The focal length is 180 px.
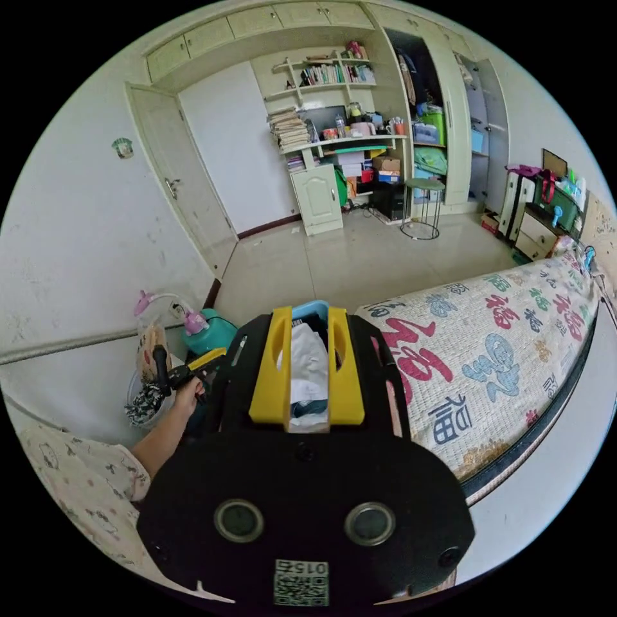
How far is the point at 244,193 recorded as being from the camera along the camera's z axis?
113.20 inches

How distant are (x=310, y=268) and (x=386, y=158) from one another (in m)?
2.239

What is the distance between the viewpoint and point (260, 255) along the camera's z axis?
2.761m

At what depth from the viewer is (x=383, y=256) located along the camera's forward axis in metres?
2.058

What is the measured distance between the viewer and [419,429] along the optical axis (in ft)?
0.774

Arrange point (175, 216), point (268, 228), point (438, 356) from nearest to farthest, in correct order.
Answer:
point (438, 356)
point (175, 216)
point (268, 228)

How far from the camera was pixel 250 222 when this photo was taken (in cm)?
330.6

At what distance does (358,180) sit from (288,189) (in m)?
1.285

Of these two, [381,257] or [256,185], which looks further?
[256,185]

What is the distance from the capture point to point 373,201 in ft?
9.544

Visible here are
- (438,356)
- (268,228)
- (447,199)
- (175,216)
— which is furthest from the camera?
(268,228)

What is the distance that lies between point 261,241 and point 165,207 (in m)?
1.837

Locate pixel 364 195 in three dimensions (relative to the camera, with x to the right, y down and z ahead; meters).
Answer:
(1.102, -2.235, 2.919)

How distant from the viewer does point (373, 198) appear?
112.46 inches

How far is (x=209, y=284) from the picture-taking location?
225.6cm

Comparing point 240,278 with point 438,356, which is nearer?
point 438,356

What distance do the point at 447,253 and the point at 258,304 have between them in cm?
244.7

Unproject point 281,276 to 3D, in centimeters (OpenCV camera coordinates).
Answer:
(-29.8, -47.5, 224.5)

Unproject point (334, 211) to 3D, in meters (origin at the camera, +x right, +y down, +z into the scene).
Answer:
(0.452, -1.616, 2.576)

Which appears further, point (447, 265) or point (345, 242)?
point (345, 242)

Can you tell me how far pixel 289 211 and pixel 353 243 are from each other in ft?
5.576

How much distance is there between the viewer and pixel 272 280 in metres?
2.240

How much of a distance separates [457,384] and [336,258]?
7.040 ft
